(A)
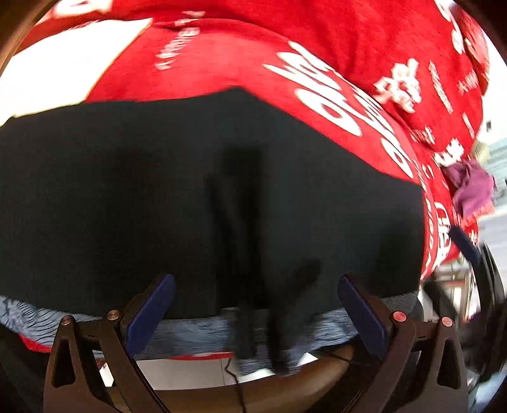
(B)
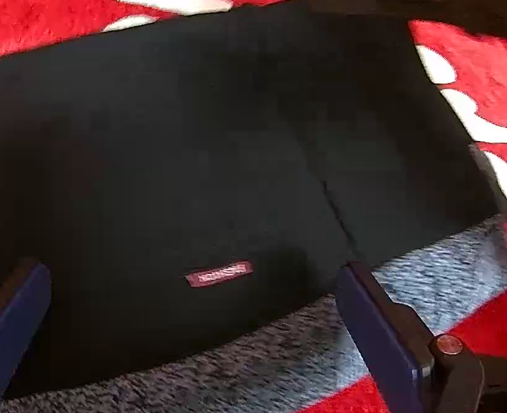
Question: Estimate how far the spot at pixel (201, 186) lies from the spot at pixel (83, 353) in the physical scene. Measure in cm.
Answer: 7.5 centimeters.

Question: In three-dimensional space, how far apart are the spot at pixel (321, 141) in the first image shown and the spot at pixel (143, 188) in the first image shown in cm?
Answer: 14.8 centimeters.

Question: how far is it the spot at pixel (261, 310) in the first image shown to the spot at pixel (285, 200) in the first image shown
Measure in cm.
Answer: 7.6 centimeters.

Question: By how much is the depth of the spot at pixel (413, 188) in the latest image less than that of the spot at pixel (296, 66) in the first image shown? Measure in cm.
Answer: 10.1 centimeters.

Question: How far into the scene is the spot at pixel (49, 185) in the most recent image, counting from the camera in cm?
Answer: 13.2 centimeters.

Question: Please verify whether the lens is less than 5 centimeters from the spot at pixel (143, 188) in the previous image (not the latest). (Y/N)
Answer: N.

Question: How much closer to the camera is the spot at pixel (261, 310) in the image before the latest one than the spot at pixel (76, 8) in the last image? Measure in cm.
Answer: 12.0 centimeters.

